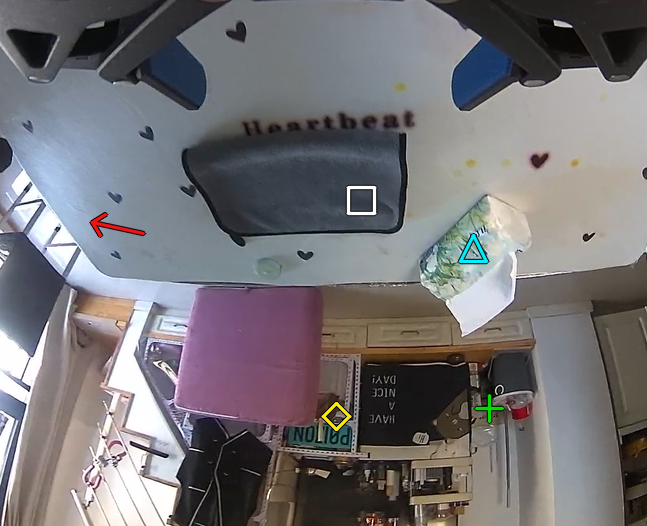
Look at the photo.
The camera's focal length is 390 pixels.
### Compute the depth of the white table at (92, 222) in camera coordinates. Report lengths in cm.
68 centimeters

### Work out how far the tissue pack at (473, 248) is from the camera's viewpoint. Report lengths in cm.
52 centimeters

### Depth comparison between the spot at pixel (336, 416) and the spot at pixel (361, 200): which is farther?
The spot at pixel (336, 416)

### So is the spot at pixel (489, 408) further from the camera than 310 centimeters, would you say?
Nope

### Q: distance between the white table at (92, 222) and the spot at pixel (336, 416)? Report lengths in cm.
164 centimeters

